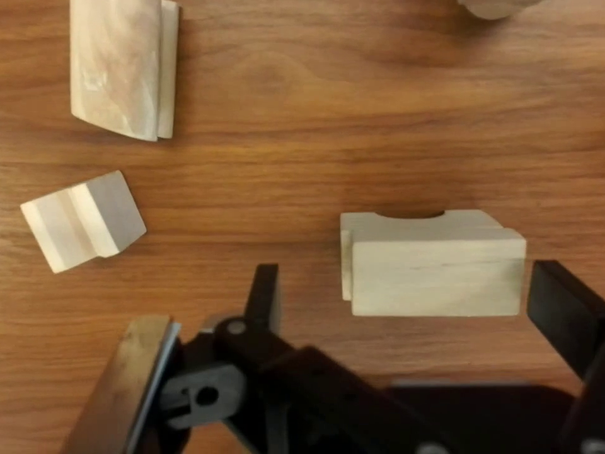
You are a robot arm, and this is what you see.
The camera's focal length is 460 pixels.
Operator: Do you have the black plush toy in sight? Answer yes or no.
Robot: No
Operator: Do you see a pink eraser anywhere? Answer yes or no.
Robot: No
